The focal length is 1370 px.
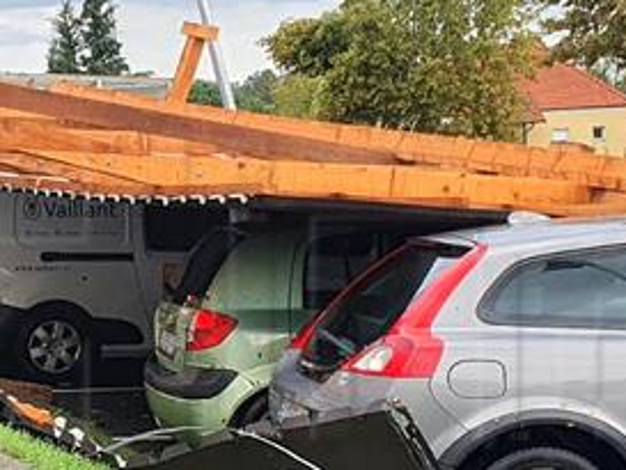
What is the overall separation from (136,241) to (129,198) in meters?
2.16

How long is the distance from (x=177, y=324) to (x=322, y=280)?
870 millimetres

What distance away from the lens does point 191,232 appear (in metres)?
10.9

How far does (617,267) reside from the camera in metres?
5.99

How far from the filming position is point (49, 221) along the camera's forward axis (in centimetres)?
1086

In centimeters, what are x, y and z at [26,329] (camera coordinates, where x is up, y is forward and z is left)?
(-75, 1079, 228)

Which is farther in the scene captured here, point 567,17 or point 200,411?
point 567,17

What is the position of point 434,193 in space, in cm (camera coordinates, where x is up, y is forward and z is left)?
(25, 877, -73)

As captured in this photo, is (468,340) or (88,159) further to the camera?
(88,159)

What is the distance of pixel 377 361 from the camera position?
5.79 m

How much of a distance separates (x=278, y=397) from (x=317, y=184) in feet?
6.73

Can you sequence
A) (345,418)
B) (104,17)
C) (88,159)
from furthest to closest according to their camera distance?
(104,17), (88,159), (345,418)

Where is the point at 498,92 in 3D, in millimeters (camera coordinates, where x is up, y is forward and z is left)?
(2838, 28810, -3642)

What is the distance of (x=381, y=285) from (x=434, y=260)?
1.14 ft

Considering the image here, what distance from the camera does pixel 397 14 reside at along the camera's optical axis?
2828cm

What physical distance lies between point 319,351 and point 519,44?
2341 cm

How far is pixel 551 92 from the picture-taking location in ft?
224

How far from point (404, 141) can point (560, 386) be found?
507 centimetres

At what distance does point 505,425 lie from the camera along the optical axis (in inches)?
221

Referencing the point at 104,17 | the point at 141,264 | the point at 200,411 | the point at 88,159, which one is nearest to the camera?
the point at 200,411

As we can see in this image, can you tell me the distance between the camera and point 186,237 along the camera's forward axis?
10977mm

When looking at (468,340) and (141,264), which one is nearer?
(468,340)

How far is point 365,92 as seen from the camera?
28460mm
